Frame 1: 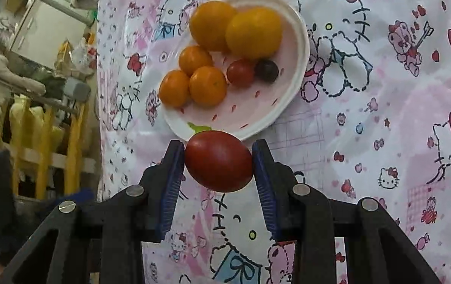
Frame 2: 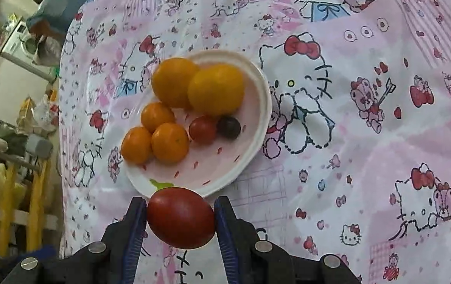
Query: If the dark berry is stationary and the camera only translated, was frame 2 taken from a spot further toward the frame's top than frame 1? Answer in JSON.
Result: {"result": "yes"}
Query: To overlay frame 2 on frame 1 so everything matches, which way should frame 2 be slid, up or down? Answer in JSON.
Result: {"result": "up"}
